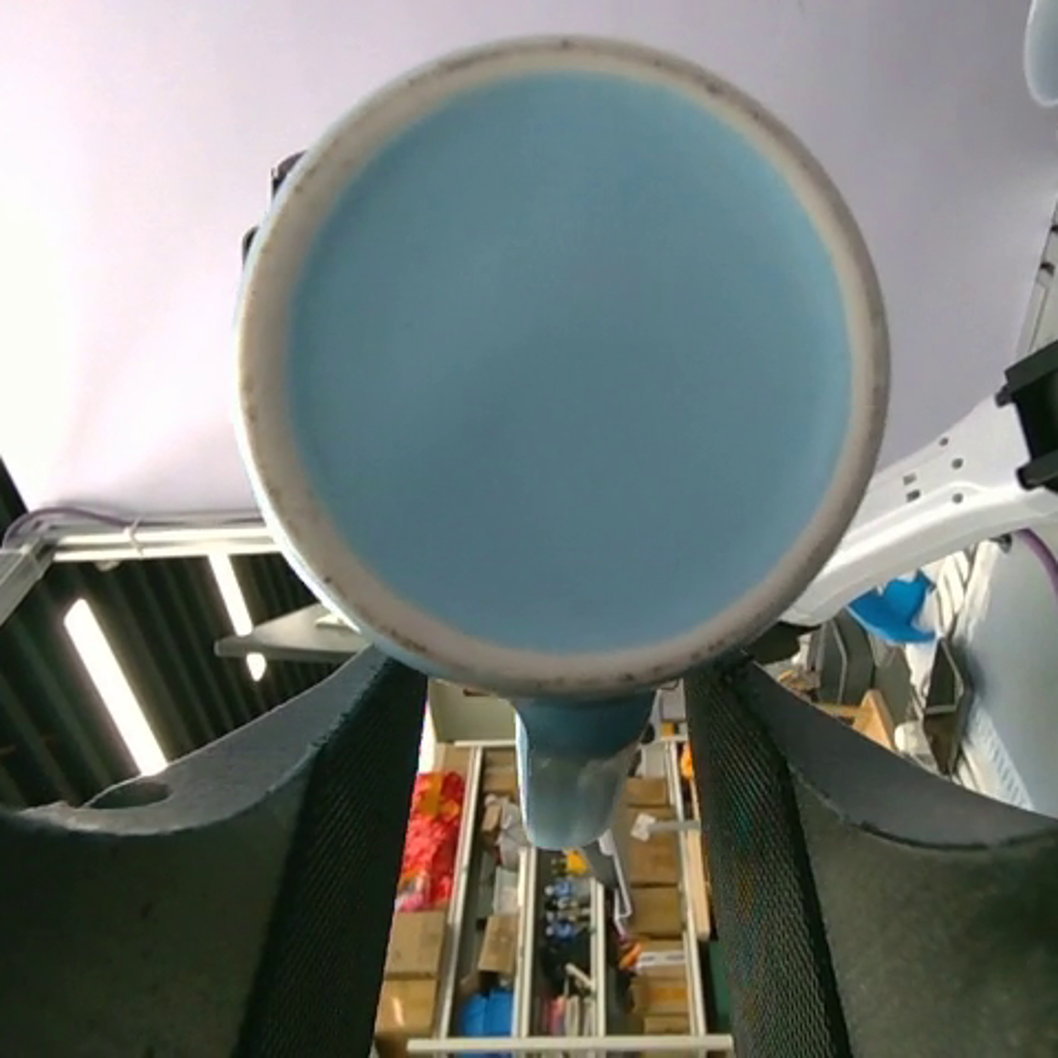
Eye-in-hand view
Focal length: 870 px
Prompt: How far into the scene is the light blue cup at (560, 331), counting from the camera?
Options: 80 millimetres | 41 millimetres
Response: 80 millimetres

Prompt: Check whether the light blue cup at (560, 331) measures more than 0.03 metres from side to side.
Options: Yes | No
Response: Yes

